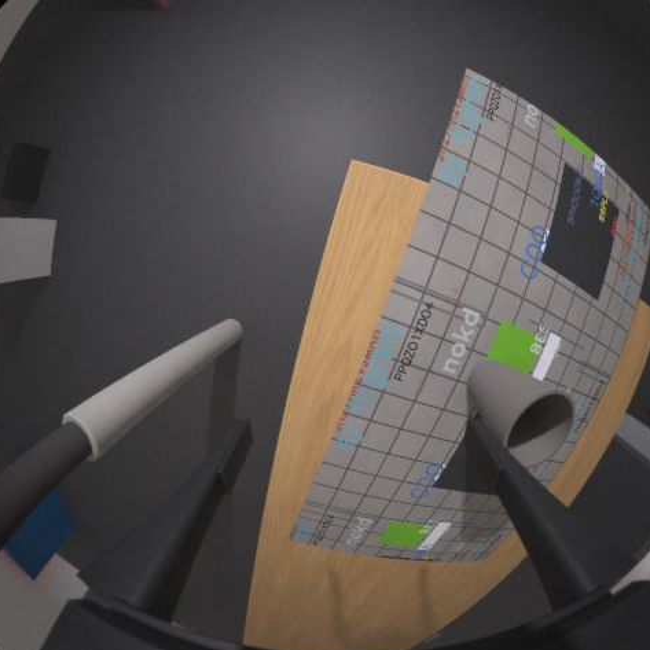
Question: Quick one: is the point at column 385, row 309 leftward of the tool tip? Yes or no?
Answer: no

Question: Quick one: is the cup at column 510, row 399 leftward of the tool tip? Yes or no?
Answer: no

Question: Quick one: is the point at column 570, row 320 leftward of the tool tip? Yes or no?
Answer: no

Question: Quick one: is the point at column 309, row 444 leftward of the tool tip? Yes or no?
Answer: yes

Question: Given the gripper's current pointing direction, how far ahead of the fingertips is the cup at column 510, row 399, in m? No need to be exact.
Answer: ~0.07 metres

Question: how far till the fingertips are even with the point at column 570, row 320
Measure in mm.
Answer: ~164 millimetres

